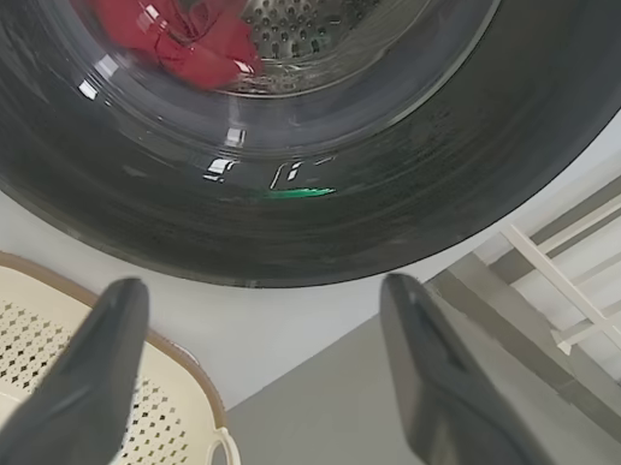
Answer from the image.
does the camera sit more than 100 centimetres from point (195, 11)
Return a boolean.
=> false
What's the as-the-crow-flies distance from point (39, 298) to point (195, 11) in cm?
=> ~28.5 centimetres
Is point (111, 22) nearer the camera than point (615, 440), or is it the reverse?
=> point (111, 22)
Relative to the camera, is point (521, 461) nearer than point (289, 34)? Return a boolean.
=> true
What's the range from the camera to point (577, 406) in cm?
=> ~186.7 centimetres
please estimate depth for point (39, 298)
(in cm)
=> ~50.6 centimetres
